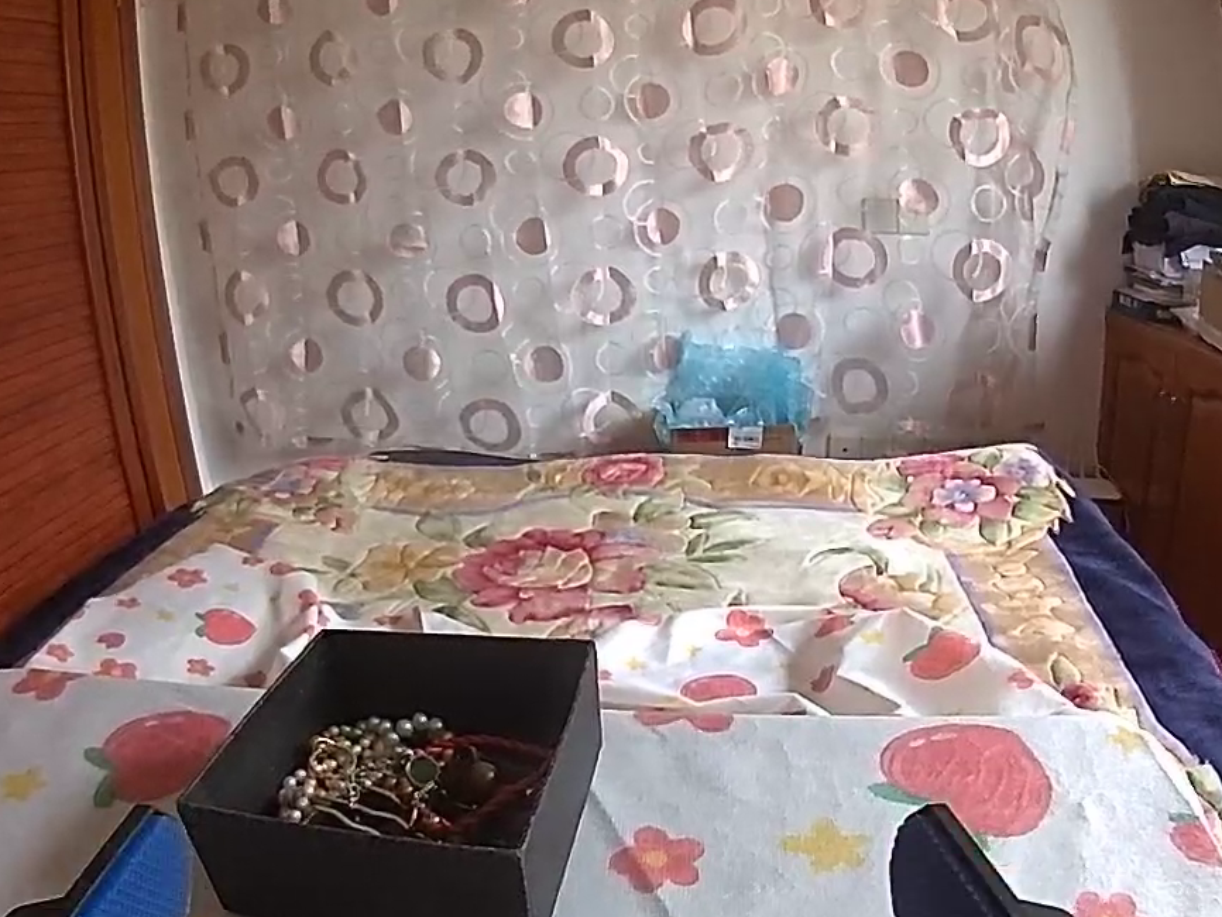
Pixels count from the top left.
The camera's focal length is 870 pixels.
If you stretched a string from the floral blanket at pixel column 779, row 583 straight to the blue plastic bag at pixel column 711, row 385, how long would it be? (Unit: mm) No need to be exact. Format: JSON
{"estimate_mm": 1064}
